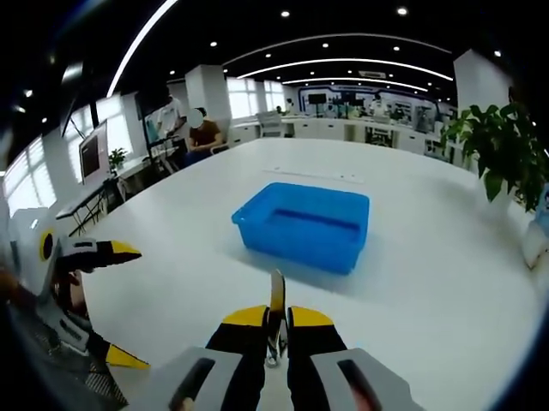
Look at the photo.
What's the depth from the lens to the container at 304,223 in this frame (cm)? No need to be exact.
29 centimetres

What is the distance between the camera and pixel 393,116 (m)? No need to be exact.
3.51 metres

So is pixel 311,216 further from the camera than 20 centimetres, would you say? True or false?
True

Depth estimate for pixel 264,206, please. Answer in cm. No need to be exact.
30 centimetres

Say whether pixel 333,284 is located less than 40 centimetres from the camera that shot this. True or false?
True

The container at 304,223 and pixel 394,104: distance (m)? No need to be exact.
5.52 metres

